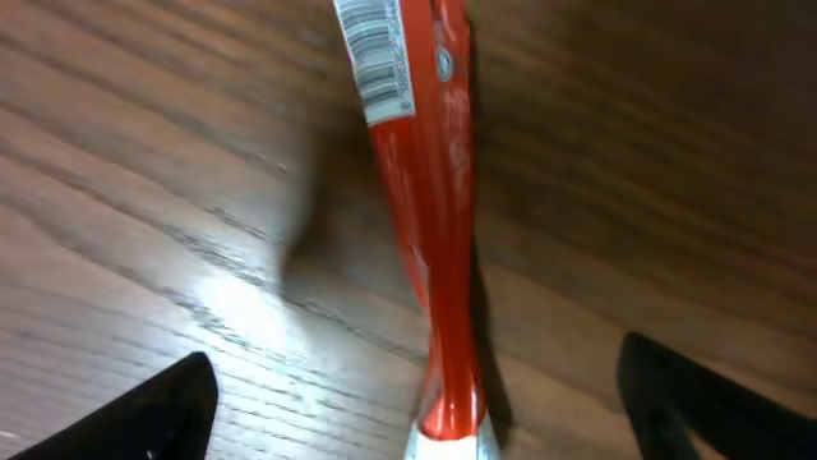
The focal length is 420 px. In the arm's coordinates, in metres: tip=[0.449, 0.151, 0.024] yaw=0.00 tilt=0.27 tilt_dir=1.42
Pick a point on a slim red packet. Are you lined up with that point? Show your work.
Slim red packet: pixel (434, 243)
Where the gripper would land: (400, 327)
Error right in the picture ≈ 0.008 m
Error up in the picture ≈ 0.028 m
Picture right, in the arm's axes = (cos(yaw), sin(yaw)) = (cos(0.00), sin(0.00)) = (1.000, 0.000)
Picture up, in the arm's axes = (-sin(yaw), cos(yaw)) = (0.000, 1.000)
Move = error right × picture right + error up × picture up = 0.008 × (1.000, 0.000) + 0.028 × (0.000, 1.000) = (0.008, 0.028) m
Goal = tip + move = (0.449, 0.151) + (0.008, 0.028) = (0.457, 0.179) m
Distance to move = √(0.008² + 0.028²) = 0.029 m
Lined up (within 0.02 m)? 0.029 ≥ 0.02, so no
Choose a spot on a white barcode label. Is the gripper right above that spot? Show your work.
White barcode label: pixel (381, 58)
Where the gripper would land: (400, 327)
Error right in the picture ≈ -0.006 m
Error up in the picture ≈ 0.074 m
Picture right, in the arm's axes = (cos(yaw), sin(yaw)) = (cos(0.00), sin(0.00)) = (1.000, 0.000)
Picture up, in the arm's axes = (-sin(yaw), cos(yaw)) = (0.000, 1.000)
Move = error right × picture right + error up × picture up = -0.006 × (1.000, 0.000) + 0.074 × (0.000, 1.000) = (-0.006, 0.074) m
Goal = tip + move = (0.449, 0.151) + (-0.006, 0.074) = (0.443, 0.225) m
Distance to move = √((-0.006)² + 0.074²) = 0.074 m
Lined up (within 0.02 m)? 0.074 ≥ 0.02, so no
